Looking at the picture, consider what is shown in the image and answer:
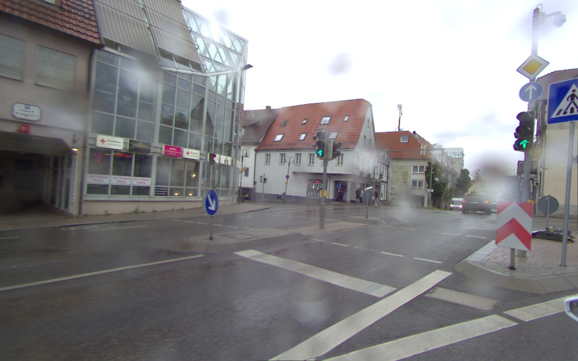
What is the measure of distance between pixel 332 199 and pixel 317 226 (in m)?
23.4

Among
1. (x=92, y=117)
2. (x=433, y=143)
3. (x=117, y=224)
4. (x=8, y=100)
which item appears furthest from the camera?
(x=433, y=143)

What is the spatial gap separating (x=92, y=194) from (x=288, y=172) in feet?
82.7

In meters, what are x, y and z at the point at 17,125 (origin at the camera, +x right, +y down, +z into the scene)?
(-8.93, -1.80, 9.68)

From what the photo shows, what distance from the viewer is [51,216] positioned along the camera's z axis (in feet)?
33.4

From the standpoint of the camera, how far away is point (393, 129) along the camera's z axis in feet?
194

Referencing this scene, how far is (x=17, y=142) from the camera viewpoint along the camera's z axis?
12.9 meters

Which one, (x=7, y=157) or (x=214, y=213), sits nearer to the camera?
(x=214, y=213)

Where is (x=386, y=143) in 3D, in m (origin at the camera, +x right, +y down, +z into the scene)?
(19.11, -7.49, 59.24)

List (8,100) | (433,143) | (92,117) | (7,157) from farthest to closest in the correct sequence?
(433,143) > (7,157) > (92,117) > (8,100)

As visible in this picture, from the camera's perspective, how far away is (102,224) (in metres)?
11.8

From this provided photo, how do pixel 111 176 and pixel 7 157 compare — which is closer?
pixel 111 176

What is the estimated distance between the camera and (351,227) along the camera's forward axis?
9.56 metres

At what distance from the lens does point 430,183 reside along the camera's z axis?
5300 cm

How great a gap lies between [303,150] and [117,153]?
79.4ft

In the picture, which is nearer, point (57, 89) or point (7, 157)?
point (57, 89)

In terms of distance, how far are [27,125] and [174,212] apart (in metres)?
6.33

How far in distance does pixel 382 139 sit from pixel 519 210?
57.7 metres

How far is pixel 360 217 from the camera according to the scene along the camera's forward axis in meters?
11.5

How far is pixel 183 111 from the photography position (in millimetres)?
14487

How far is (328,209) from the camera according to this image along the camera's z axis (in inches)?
1298

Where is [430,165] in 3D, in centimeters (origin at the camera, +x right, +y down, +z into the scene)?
(2496, -289, 5313)

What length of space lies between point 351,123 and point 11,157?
1184 inches
